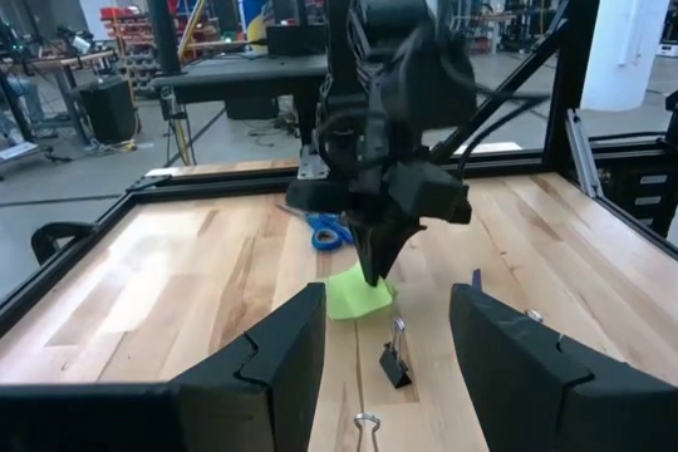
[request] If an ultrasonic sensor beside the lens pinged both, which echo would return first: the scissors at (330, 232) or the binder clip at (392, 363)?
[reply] the binder clip
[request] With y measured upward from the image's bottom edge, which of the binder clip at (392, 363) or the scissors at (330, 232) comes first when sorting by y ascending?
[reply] the binder clip
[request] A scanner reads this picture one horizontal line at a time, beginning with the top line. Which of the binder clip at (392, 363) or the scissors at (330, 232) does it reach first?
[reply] the scissors
